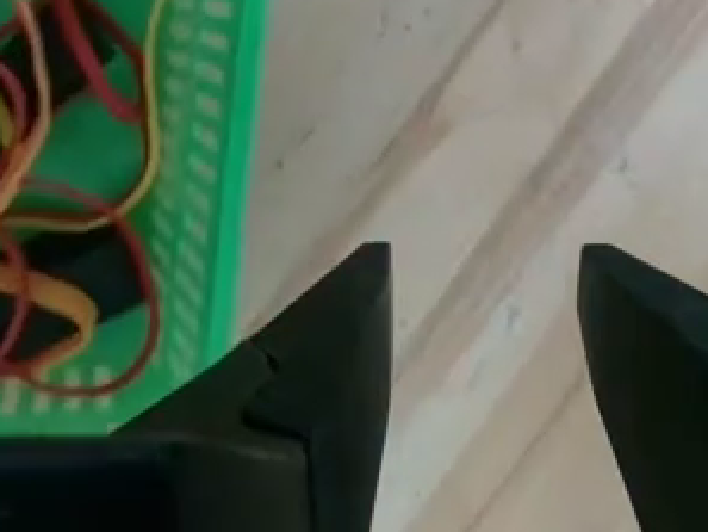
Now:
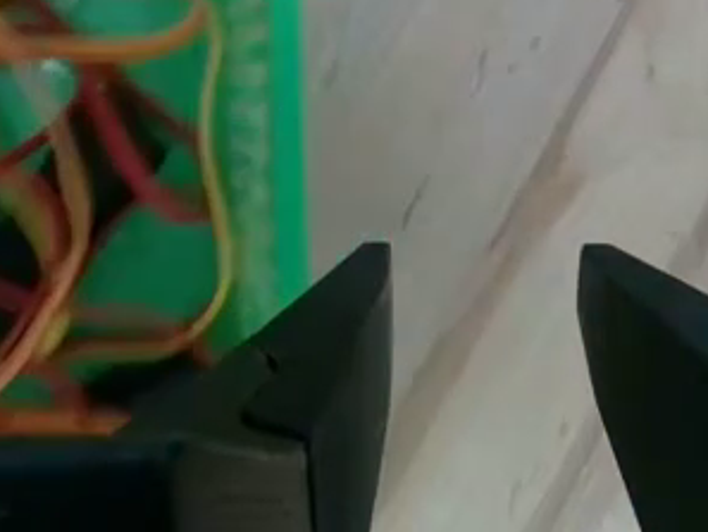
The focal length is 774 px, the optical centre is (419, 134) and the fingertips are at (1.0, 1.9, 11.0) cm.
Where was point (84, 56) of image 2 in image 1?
out of view
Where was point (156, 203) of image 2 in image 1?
[103, 100]
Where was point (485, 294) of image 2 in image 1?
[360, 207]
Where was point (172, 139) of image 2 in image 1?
[117, 44]
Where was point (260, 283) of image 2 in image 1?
[188, 177]
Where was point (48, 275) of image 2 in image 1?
[9, 153]
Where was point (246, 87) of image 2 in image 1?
[199, 14]
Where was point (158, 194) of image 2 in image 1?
[106, 92]
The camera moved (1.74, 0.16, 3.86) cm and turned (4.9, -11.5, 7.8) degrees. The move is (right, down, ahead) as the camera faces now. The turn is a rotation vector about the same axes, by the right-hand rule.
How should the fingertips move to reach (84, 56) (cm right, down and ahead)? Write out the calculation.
Same point in image 1: out of view, so can't triangulate
Estimated depth ≈ 15.7 cm
Right of the camera = (x − centre x) × depth ÷ focal length = (84 − 419) × 15.7 ÷ 774 = -6.8 cm
Down from the camera = (y − centre y) × depth ÷ focal length = (56 − 134) × 15.7 ÷ 774 = -1.6 cm
Offset = (right, down, depth) − fingertips = (-6.8, -1.6, 15.7) − (1.0, 1.9, 11.0) = (-7.8, -3.5, 4.7) cm
Between the fingers? no
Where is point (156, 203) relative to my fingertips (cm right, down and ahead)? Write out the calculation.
Same point in image 1: (103, 100)
Lens distortion: small
Corrected for the turn = (103, 100) rotated by (-4.9, 11.5, -7.8) degrees = (275, 197)
Parallax in x = 275 − 156 = 119 px
Pixels from centre = 275 − 419 = -144 px
Depth = (focal length × move right − pixels from centre × move ahead) ÷ parallax = (774 × 1.74 − (-144) × 3.86) ÷ 119 = (1346.76 − (-555.84)) ÷ 119 = 1902.6 ÷ 119 = 16.0 cm
Right of the camera = (x − centre x) × depth ÷ focal length = (156 − 419) × 16.0 ÷ 774 = -5.4 cm
Down from the camera = (y − centre y) × depth ÷ focal length = (203 − 134) × 16.0 ÷ 774 = 1.4 cm
Offset = (right, down, depth) − fingertips = (-5.4, 1.4, 16.0) − (1.0, 1.9, 11.0) = (-6.4, -0.5, 5.0) cm
Between the fingers? no
